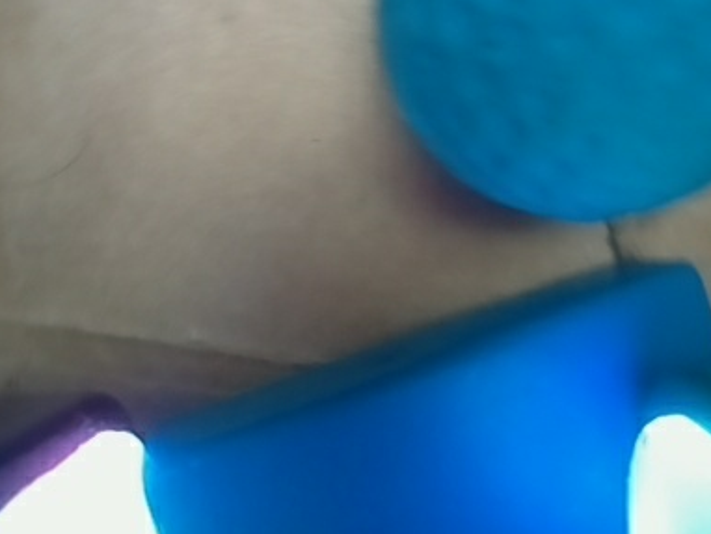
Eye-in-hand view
- how far between the surface at [479, 259] and the surface at [213, 281]
In centimetres, please. Leave out the unit.
= 3.9
- Find the depth of the surface at [213, 281]. In centimetres, please. Leave out the unit.
= 9.0
- The surface at [224, 129] — depth (centimetres)? Leave out the unit.
= 8.7
- Need depth of the surface at [95, 200] from the camera. In centimetres, please. Leave out the unit.
= 8.8
- Distance of the surface at [93, 268] from the lens (centimetres)? Leave out the unit.
= 8.9
